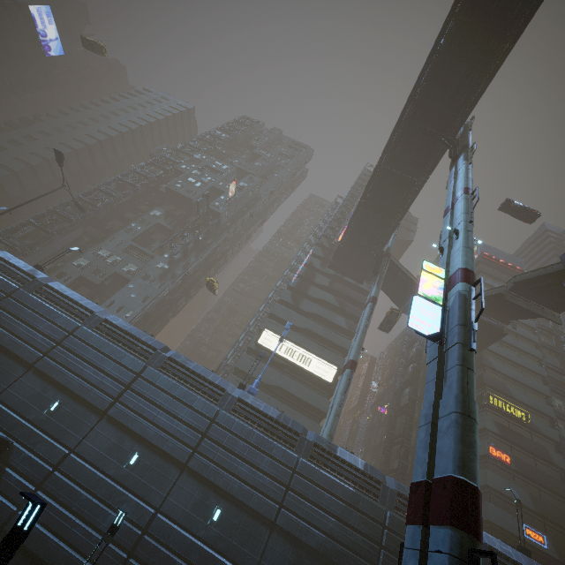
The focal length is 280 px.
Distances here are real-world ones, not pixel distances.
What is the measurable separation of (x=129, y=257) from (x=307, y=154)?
56.0 meters

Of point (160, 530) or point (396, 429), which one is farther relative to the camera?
point (396, 429)

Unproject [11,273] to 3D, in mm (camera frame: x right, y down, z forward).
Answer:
(-21715, -744, 22672)

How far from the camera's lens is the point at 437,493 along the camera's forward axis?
743 cm

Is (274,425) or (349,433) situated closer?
(274,425)

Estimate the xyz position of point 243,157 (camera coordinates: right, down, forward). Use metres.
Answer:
(-9.73, -30.95, 70.00)

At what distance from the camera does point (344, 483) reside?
18.0 meters

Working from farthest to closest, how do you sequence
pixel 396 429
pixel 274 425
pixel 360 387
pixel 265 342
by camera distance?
pixel 360 387
pixel 396 429
pixel 265 342
pixel 274 425

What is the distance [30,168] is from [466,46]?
6960cm

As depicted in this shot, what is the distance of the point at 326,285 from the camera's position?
44188 millimetres

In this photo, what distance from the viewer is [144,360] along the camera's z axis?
20.5 meters

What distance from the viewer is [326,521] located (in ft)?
53.5

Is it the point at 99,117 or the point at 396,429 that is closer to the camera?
the point at 396,429

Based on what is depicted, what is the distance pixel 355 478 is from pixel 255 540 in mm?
7026

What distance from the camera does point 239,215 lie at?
181 feet

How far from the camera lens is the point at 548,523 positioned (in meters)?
27.7

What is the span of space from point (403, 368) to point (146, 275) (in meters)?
41.4

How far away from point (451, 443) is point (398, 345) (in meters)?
50.0

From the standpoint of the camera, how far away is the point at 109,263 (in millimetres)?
41938

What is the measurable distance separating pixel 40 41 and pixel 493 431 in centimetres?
11871

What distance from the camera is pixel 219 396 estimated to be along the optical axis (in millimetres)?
19875

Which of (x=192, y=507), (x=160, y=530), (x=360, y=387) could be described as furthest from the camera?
(x=360, y=387)

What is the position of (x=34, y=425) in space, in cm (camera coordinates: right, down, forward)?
(-1467, 850, 1673)
